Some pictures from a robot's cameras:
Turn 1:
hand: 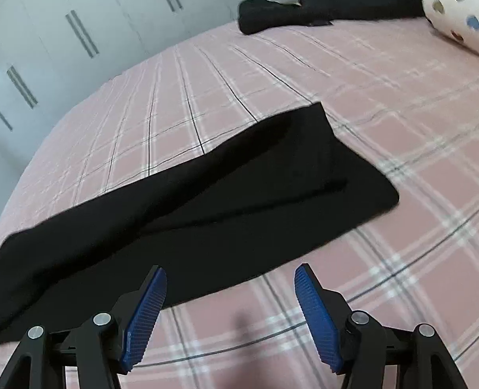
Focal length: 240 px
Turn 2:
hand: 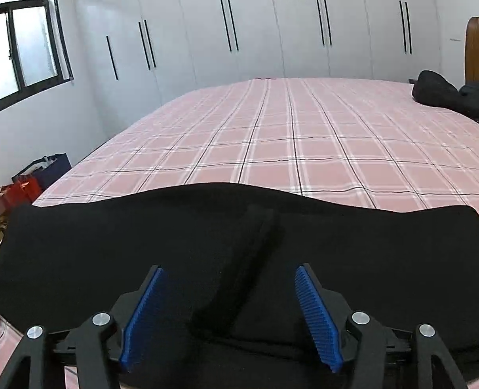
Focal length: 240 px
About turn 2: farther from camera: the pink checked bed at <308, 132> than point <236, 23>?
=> No
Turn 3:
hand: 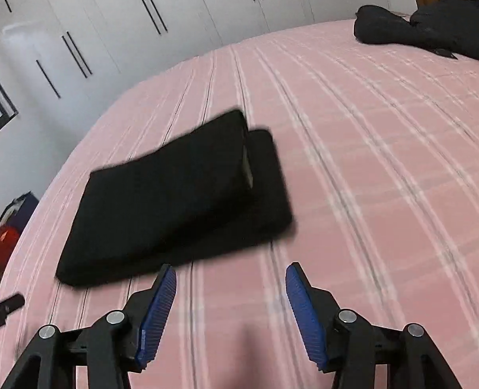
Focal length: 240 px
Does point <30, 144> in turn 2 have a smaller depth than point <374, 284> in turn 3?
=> No
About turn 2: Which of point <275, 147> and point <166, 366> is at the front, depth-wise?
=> Point <166, 366>
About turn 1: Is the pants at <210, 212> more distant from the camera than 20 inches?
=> No
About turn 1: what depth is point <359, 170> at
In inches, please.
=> 8.2 inches
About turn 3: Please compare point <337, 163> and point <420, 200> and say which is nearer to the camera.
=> Point <420, 200>
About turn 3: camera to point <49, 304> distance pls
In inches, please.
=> 11.0 inches
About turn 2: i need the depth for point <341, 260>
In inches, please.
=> 7.5 inches
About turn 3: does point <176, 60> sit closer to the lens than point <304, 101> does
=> No
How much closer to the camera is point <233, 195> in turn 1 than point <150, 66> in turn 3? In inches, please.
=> 52.4 inches
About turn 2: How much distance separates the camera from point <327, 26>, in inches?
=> 63.3 inches
